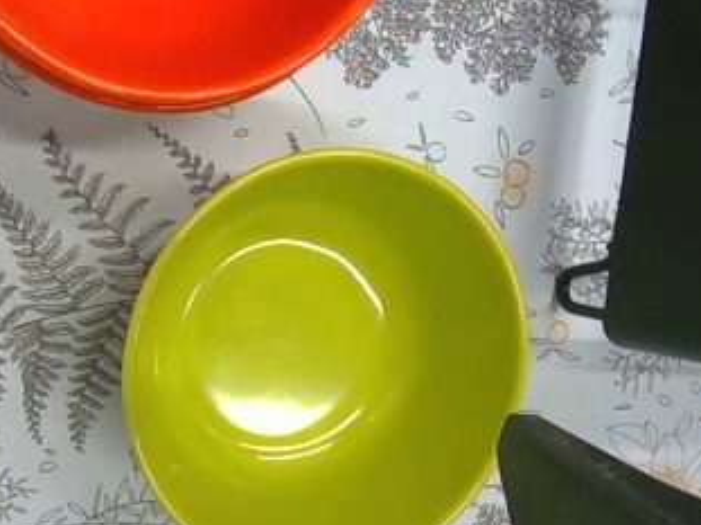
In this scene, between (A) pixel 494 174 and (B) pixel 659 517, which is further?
(A) pixel 494 174

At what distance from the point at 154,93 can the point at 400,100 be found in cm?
11.1

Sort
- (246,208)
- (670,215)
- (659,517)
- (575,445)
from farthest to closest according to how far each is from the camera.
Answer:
(670,215) → (246,208) → (575,445) → (659,517)

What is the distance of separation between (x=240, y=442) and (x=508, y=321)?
8.5 centimetres

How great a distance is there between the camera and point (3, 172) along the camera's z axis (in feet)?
0.77

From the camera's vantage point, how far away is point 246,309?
0.26m

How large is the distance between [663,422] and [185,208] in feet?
0.66

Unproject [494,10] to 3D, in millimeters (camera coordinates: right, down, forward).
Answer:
(45, -80, 296)

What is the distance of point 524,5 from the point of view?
0.30m

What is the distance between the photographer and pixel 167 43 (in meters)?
0.20

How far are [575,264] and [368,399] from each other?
9.3 cm

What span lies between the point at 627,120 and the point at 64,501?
8.93 inches

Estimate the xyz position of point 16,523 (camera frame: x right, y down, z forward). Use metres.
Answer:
(-0.097, 0.076, 0.243)

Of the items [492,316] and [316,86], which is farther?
[316,86]

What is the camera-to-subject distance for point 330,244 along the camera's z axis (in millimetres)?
263

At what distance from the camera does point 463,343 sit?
0.26 metres

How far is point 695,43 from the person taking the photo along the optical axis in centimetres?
26.8

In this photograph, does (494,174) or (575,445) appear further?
(494,174)

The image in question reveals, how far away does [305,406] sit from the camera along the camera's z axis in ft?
0.88

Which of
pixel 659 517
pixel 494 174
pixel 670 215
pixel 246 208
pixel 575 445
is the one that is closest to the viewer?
pixel 659 517

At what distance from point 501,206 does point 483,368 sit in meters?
0.07

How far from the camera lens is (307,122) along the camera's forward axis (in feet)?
0.89

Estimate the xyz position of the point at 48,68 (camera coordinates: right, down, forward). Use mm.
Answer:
(-63, -40, 180)
